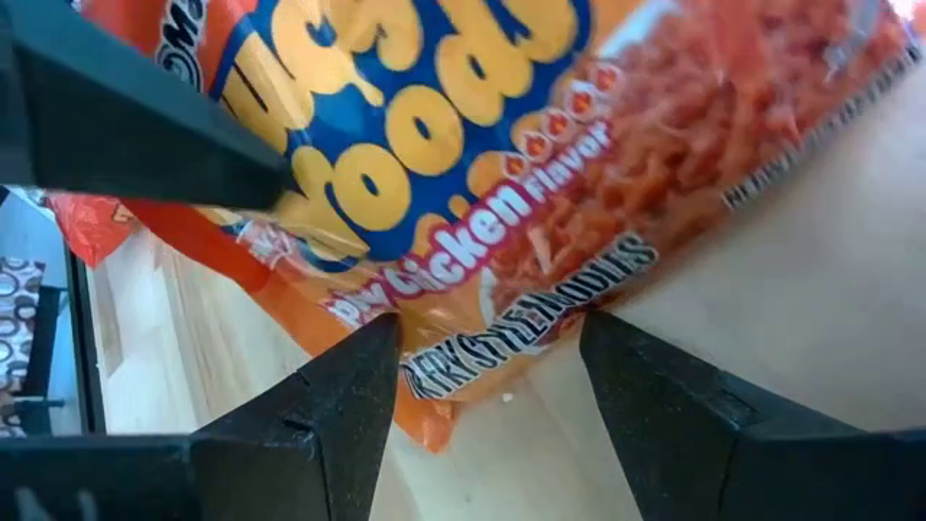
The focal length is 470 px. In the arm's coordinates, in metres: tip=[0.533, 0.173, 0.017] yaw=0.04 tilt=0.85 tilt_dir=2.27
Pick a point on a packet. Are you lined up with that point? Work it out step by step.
Packet: pixel (525, 139)
Where the gripper would land if lowered vertically: (505, 338)
Gap right in the picture ≈ 0.023 m
Gap up in the picture ≈ 0.028 m
Picture right, in the arm's axes = (cos(yaw), sin(yaw)) = (cos(0.04), sin(0.04)) = (0.999, 0.040)
Picture up, in the arm's axes = (-sin(yaw), cos(yaw)) = (-0.040, 0.999)
Move = gap right × picture right + gap up × picture up = 0.023 × (0.999, 0.040) + 0.028 × (-0.040, 0.999) = (0.022, 0.029) m
Goal = tip + move = (0.533, 0.173) + (0.022, 0.029) = (0.555, 0.202) m
Distance to move = √(0.022² + 0.029²) = 0.036 m
Lined up (within 0.02 m)? 0.036 ≥ 0.02, so no
